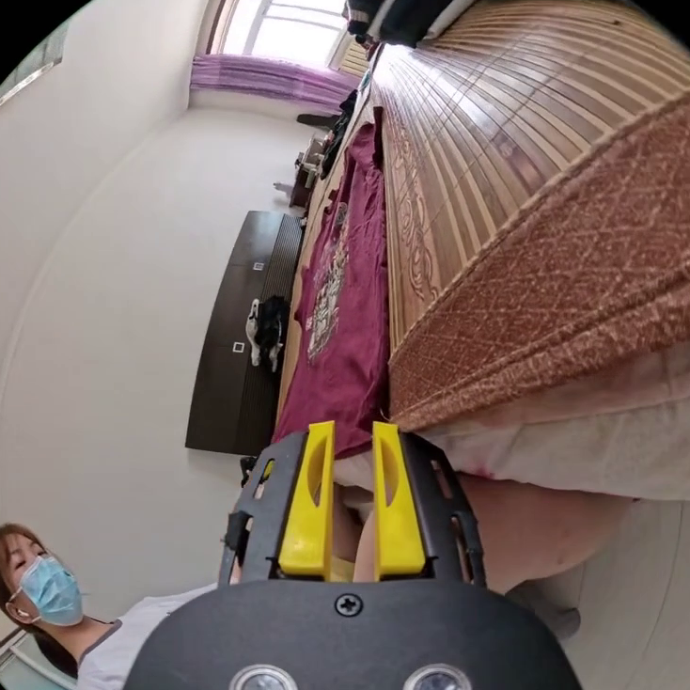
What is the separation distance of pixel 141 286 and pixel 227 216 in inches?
48.86

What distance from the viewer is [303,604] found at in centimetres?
3.5

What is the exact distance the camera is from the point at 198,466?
1.693m

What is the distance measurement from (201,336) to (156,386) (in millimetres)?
574

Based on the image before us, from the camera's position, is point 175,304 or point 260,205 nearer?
point 175,304

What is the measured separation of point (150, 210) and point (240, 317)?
68.87 inches

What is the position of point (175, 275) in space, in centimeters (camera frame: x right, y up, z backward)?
(-158.1, 70.1, -219.0)

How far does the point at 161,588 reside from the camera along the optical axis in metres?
1.055

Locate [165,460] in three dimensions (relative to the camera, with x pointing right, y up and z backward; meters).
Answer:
(-1.359, -0.797, -1.586)

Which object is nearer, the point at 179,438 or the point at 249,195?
the point at 179,438

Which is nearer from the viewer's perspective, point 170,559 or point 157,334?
point 170,559

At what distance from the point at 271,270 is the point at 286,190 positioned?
54.24 inches

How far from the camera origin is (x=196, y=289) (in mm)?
2248

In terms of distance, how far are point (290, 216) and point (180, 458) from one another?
2823mm

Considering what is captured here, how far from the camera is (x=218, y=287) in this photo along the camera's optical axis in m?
2.388

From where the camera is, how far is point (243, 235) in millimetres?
2797

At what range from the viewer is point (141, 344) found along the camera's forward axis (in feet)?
6.040

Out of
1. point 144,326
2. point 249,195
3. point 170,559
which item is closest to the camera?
point 170,559

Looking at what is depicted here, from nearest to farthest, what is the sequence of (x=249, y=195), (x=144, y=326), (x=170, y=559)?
(x=170, y=559), (x=144, y=326), (x=249, y=195)

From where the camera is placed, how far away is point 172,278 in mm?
2170

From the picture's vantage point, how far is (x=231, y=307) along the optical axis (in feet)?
7.956

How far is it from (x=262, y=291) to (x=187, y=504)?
1.997m

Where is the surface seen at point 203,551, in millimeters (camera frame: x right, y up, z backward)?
(-1091, -1467, -1397)
